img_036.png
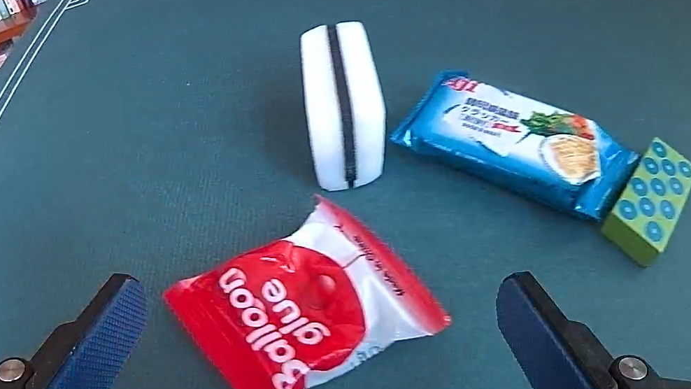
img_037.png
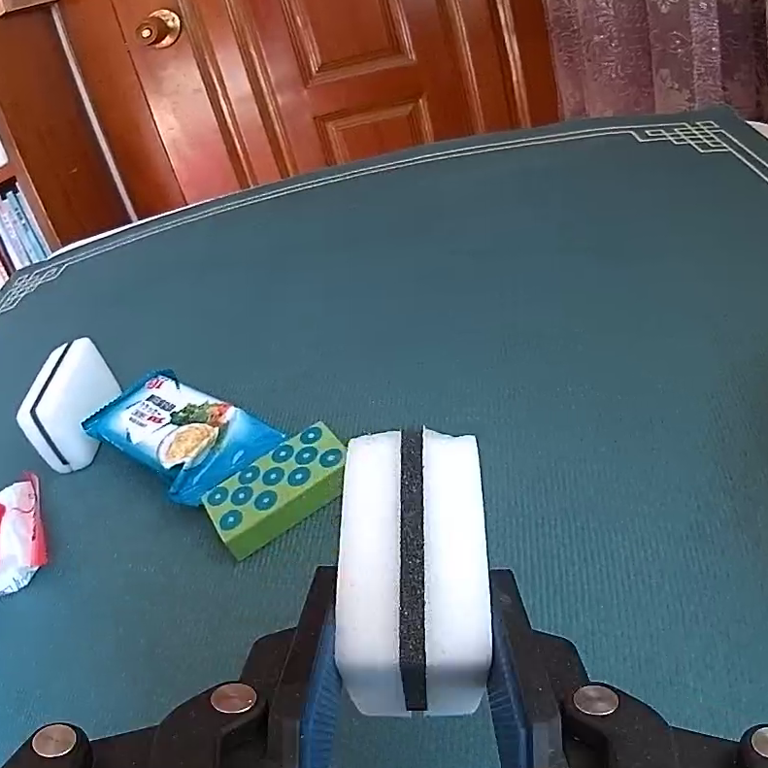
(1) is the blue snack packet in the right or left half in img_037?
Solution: left
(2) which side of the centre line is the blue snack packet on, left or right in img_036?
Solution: right
